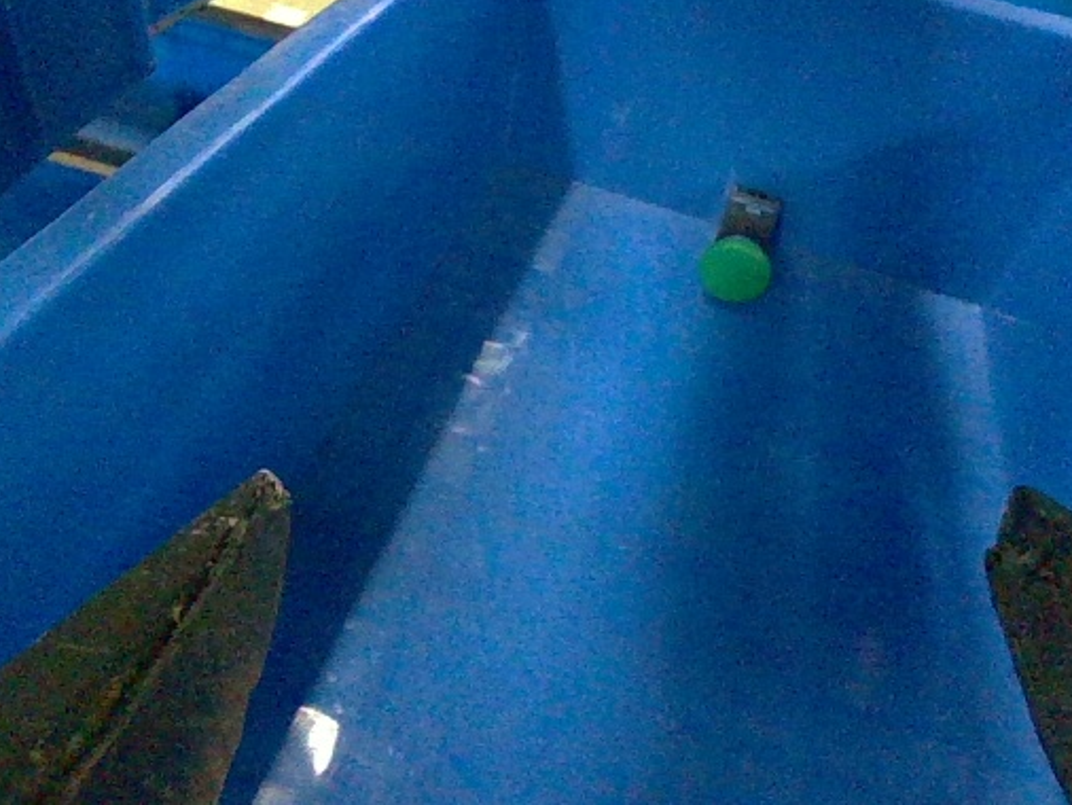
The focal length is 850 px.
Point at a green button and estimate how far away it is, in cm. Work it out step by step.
Pixel: (738, 270)
Endpoints: (702, 269), (770, 269)
Span in the image = 770 − 702 = 68 px
Real span ≈ 3.6 cm
Distance = focal length × real span ÷ span in the image = 850 × 3.6 ÷ 68 = 45.0 cm
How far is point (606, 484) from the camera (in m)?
0.377
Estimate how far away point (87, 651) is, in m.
0.070
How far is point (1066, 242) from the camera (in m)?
0.440
